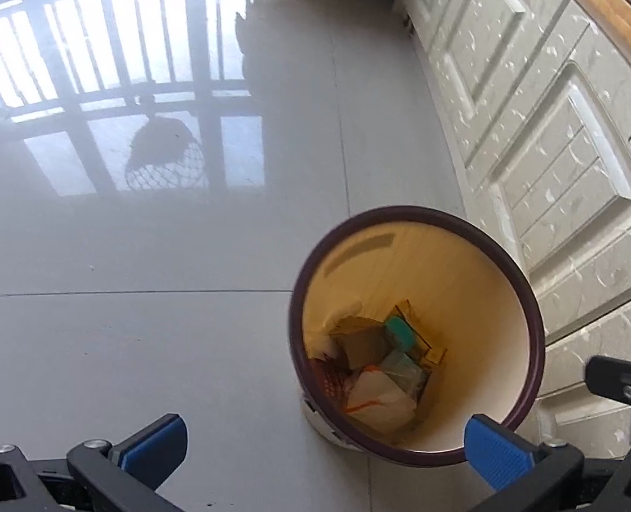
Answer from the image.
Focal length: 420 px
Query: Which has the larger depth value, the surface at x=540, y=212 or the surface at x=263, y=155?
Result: The surface at x=263, y=155
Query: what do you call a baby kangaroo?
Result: a joey
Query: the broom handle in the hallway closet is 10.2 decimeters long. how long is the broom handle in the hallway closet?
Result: the broom handle is 10.2 decimeters long.
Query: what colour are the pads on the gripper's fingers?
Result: the pads are blue.
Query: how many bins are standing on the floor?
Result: there is one bin on the floor.
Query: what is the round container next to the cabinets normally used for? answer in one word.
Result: trash
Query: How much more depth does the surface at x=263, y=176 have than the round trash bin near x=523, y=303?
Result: 14.3 in
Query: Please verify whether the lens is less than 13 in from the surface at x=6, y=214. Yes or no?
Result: No
